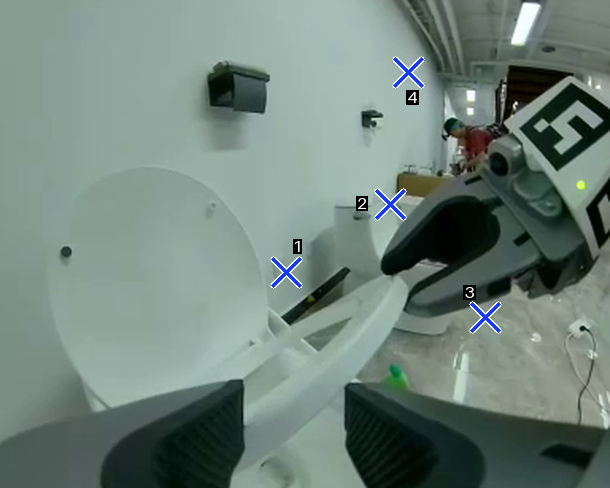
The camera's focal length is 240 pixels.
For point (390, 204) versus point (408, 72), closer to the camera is point (390, 204).
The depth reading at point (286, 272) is 1.14 m.
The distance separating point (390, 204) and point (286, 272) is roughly 0.64 m.
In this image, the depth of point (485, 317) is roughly 1.17 m.
